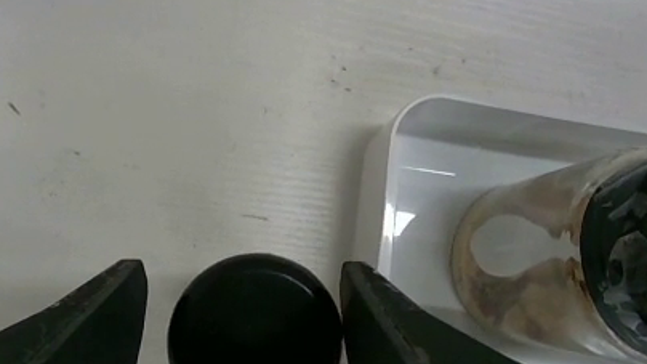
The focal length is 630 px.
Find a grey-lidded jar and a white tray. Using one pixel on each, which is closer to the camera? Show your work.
Grey-lidded jar: at (641, 257), depth ≈ 14.7 cm
White tray: at (444, 149), depth ≈ 25.7 cm
Compare the depths: 14.7 < 25.7
Closer: grey-lidded jar
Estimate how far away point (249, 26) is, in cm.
25.8
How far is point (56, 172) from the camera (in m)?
0.25
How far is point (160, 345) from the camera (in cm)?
24.2
